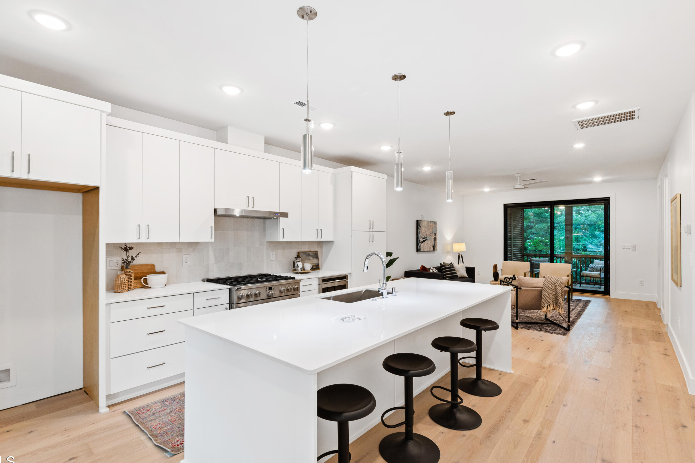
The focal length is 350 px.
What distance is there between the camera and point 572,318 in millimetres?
5594

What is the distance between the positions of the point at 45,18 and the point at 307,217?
118 inches

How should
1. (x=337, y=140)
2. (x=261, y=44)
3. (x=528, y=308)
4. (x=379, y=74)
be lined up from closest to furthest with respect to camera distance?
(x=261, y=44) < (x=379, y=74) < (x=337, y=140) < (x=528, y=308)

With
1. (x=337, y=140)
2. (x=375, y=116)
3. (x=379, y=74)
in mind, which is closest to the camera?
(x=379, y=74)

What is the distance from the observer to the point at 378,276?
5.18 meters

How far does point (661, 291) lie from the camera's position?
5819 mm

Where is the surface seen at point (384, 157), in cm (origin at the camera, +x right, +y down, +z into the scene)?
(54, -109, 520)

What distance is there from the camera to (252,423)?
5.29 feet

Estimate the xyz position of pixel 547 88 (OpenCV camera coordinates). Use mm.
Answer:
(1603, -1144, 2809)

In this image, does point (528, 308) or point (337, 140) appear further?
point (528, 308)

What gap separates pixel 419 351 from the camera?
2.90 meters

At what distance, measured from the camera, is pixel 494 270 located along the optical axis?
24.9 ft

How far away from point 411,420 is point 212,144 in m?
3.04

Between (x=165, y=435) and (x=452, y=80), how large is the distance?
10.6 ft

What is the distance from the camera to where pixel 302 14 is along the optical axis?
1889 millimetres

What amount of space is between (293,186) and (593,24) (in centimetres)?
321

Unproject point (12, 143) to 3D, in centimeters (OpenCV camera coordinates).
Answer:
(-217, -57, 231)

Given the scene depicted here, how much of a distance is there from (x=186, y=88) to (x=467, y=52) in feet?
7.01

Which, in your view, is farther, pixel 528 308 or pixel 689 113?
pixel 528 308

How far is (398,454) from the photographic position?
209cm

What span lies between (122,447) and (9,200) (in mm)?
2043

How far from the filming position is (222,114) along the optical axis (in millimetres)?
3419

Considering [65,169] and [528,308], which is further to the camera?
[528,308]
